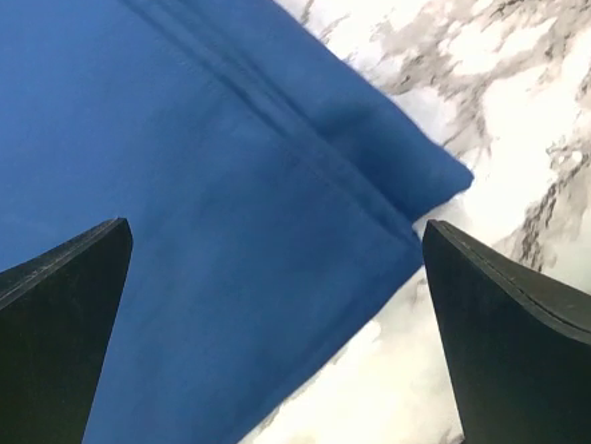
With a tolerance of 39 millimeters, is the gripper pointed at the cloth located at [75, 68]? Yes or no?
No

How far should the end effector advance along its axis to be level with the cloth located at [75, 68]? Reply in plain English.
64 millimeters ahead.

